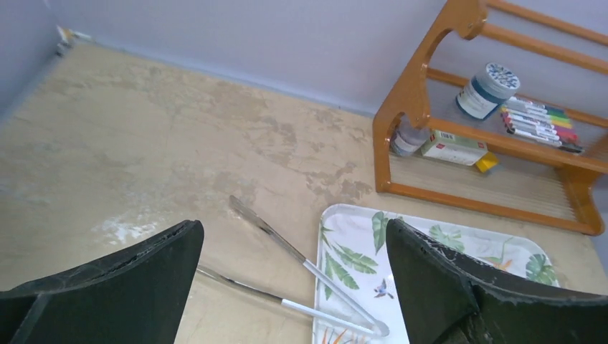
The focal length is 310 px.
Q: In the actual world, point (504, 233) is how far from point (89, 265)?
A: 0.689 m.
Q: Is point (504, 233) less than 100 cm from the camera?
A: Yep.
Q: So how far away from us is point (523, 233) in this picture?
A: 0.612 m.
